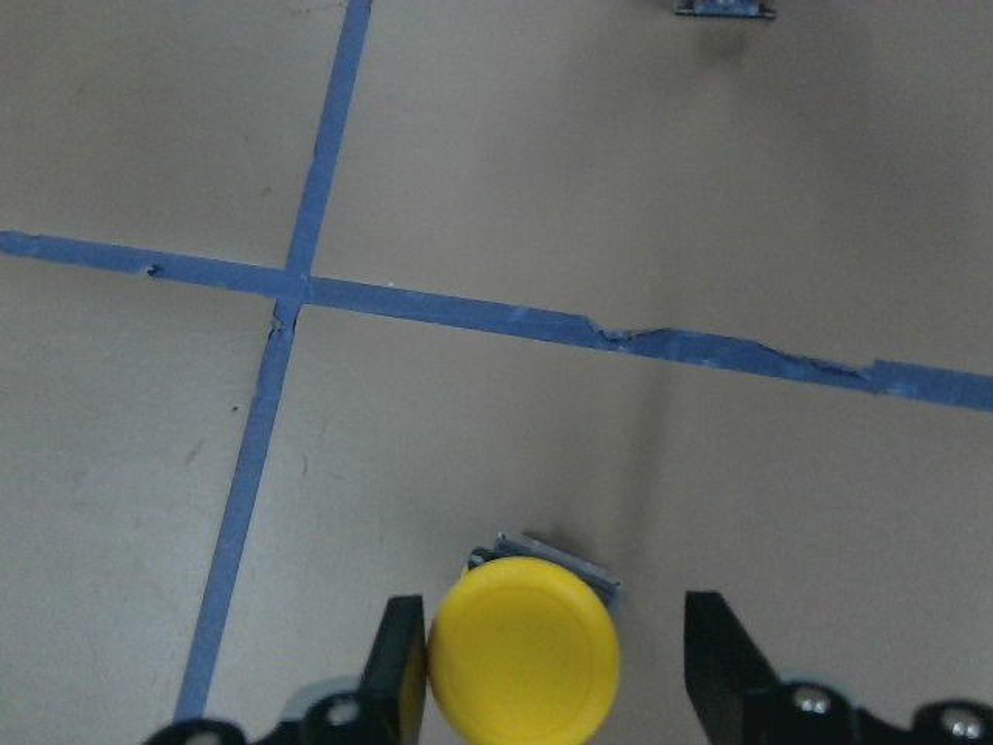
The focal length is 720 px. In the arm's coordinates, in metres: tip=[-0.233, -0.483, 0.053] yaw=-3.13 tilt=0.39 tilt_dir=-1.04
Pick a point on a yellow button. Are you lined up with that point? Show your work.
Yellow button: pixel (522, 644)
Going straight down, the gripper lands at: (552, 632)
Gap right in the image ≈ -0.007 m
Gap up in the image ≈ -0.002 m
Image right, in the arm's axes = (cos(yaw), sin(yaw)) = (cos(-3.13), sin(-3.13)) = (-1.000, -0.012)
Image up, in the arm's axes = (-sin(yaw), cos(yaw)) = (0.012, -1.000)
Move = gap right · image right + gap up · image up = -0.007 · (-1.000, -0.012) + (-0.002) · (0.012, -1.000) = (0.007, 0.002) m
New position = tip + move = (-0.233, -0.483) + (0.007, 0.002) = (-0.226, -0.481) m
Length of the move = √(0.007² + 0.002²) = 0.007 m
Lined up (within 0.02 m)? 0.007 < 0.02, so yes
